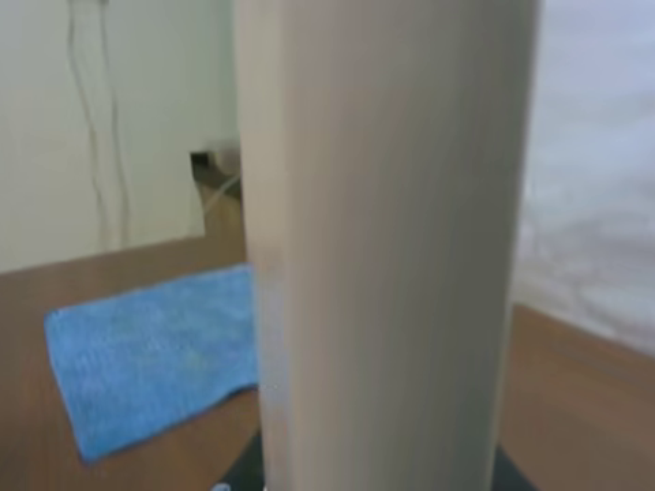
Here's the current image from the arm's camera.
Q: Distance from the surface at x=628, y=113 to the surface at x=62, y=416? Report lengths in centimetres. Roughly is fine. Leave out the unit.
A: 60
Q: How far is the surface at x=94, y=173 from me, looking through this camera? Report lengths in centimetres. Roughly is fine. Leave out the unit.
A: 151
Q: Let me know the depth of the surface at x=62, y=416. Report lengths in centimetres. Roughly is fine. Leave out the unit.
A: 40
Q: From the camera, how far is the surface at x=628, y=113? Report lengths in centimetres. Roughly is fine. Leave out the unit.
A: 42
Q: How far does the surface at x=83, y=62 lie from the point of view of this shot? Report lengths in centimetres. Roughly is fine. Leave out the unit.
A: 141
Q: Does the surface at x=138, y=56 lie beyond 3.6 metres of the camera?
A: no
